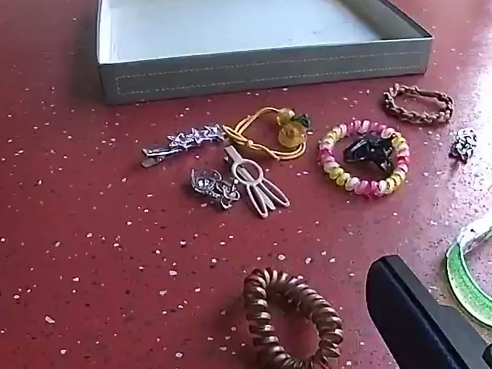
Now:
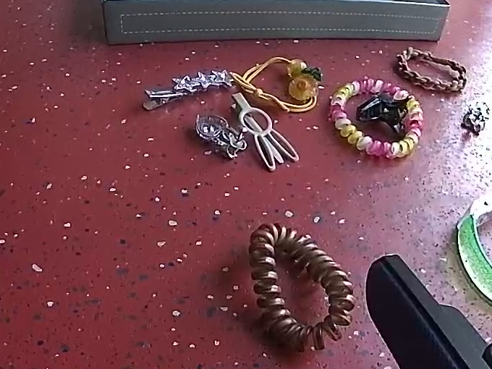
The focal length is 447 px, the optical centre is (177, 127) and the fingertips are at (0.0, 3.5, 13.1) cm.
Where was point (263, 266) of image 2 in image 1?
[257, 308]
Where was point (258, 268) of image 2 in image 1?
[252, 310]
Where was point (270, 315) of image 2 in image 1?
[266, 351]
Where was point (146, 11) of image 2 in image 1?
[140, 72]
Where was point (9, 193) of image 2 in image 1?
[21, 252]
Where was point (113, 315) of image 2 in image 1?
[122, 359]
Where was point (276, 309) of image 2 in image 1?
[271, 346]
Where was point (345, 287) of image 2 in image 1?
[334, 322]
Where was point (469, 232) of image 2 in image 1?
[457, 260]
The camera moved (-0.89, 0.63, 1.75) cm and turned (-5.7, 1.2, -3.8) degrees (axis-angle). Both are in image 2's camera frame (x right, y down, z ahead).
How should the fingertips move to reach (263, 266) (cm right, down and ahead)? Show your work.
Same point in image 1: (257, 308)
Lens distortion: significant, but it mostly cancels in the depth
Corrected for the turn = (257, 308) rotated by (5.7, -1.2, 3.8) degrees = (235, 262)
Parallax in x = 235 - 263 = -28 px
Pixels from centre = 235 - 177 = 58 px
Depth = (focal length * move right - pixels from centre * move ahead) / parallax = (447 * (-0.89) - 58 * 1.75) / (-28) = (-397.83 - 101.5) / (-28) = -499.33 / (-28) = 17.8 cm
Right of the camera ~ 3.6 cm
Down from the camera ~ 5.8 cm
Offset = (right, down, depth) - fingertips = (3.6, 5.8, 17.8) - (0.0, 3.5, 13.1) = (3.6, 2.3, 4.7) cm
If I closed now, would that point be between the fingertips? no
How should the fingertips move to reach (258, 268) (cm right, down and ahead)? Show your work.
Same point in image 1: (252, 310)
Lens distortion: significant, but it mostly cancels in the depth
Corrected for the turn = (252, 310) rotated by (5.7, -1.2, 3.8) degrees = (230, 264)
Parallax in x = 230 - 258 = -28 px
Pixels from centre = 230 - 177 = 53 px
Depth = (focal length * move right - pixels from centre * move ahead) / parallax = (447 * (-0.89) - 53 * 1.75) / (-28) = (-397.83 - 92.75) / (-28) = -490.58 / (-28) = 17.5 cm
Right of the camera ~ 3.3 cm
Down from the camera ~ 5.8 cm
Offset = (right, down, depth) - fingertips = (3.3, 5.8, 17.5) - (0.0, 3.5, 13.1) = (3.3, 2.3, 4.4) cm
If I closed now, would that point be between the fingertips? no
